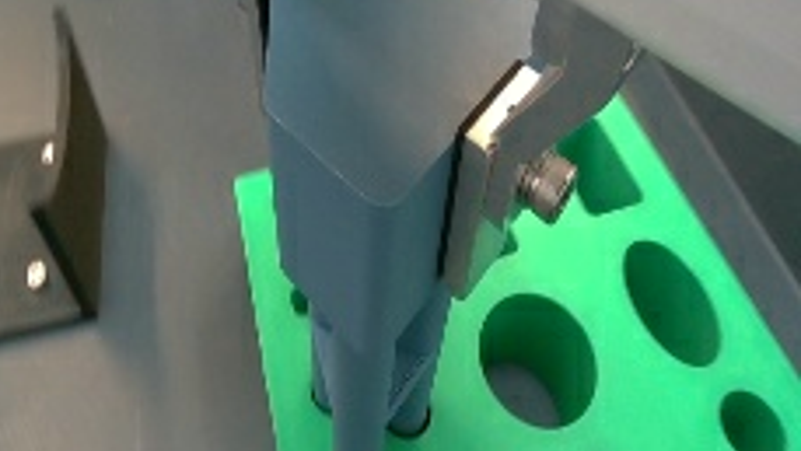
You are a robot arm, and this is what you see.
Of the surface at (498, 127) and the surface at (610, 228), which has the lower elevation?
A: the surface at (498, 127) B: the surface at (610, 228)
B

